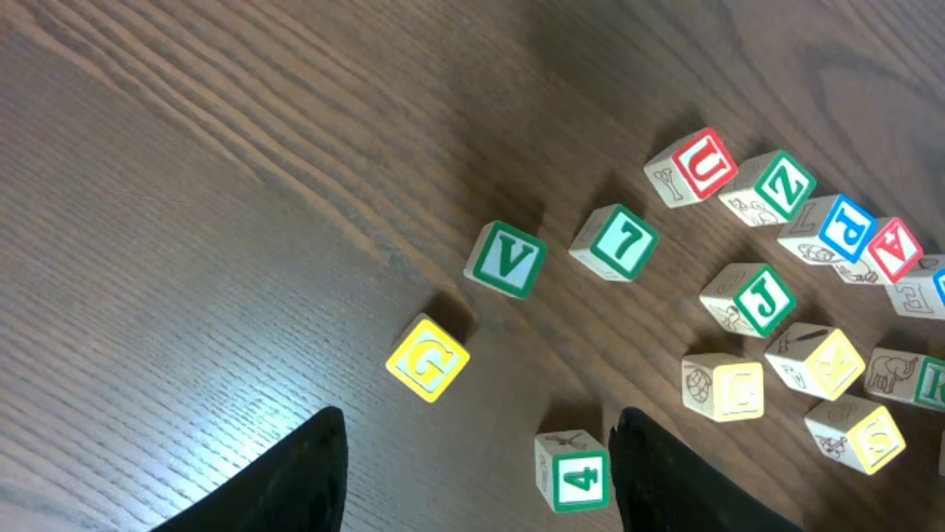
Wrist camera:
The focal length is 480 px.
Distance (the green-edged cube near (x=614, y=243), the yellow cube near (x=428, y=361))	11.0 centimeters.
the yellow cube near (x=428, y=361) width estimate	3.1 centimeters.
